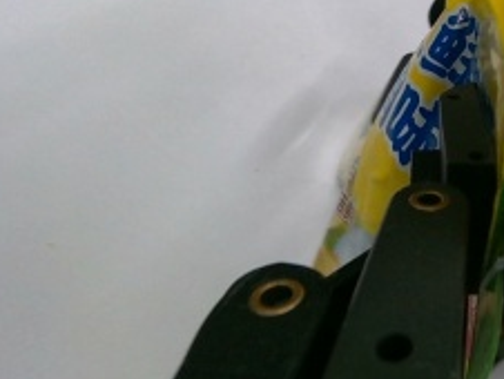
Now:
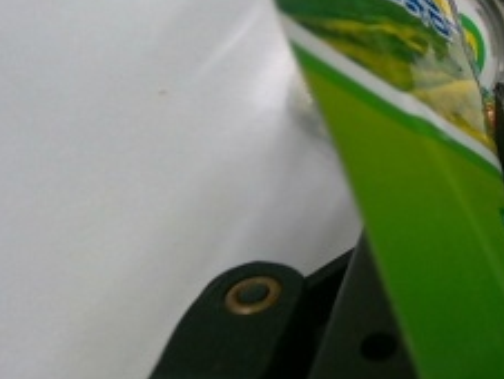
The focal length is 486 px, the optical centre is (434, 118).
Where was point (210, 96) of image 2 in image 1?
[287, 176]
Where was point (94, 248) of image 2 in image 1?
[215, 269]
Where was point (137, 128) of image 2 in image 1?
[242, 193]
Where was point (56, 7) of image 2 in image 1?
[197, 122]
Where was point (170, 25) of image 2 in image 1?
[262, 133]
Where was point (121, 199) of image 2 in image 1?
[232, 238]
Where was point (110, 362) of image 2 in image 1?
hidden
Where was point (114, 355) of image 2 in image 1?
hidden
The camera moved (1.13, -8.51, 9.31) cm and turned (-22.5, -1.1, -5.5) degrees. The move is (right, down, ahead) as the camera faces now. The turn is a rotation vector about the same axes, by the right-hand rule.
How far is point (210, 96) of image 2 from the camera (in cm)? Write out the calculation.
In image 1: (287, 176)
Lens distortion: small
With the camera's turn undone = (287, 176) rotated by (22.5, 1.1, 5.5) degrees = (296, -33)
Disparity in y = -33 - 96 = -129 px
Pixels from centre = -33 - 118 = -151 px
Depth = (focal length · move down - pixels from centre · move ahead) / disparity = (486 · (-8.51) - (-151) · 9.31) / (-129) = (-4135.86 - (-1405.81)) / (-129) = -2730.05 / (-129) = 21.2 cm
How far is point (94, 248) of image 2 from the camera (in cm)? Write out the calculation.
In image 1: (215, 269)
Lens distortion: small
With the camera's turn undone = (215, 269) rotated by (22.5, 1.1, 5.5) degrees = (229, 53)
Disparity in y = 53 - 248 = -195 px
Pixels from centre = 53 - 118 = -65 px
Depth = (focal length · move down - pixels from centre · move ahead) / disparity = (486 · (-8.51) - (-65) · 9.31) / (-195) = (-4135.86 - (-605.15)) / (-195) = -3530.71 / (-195) = 18.1 cm
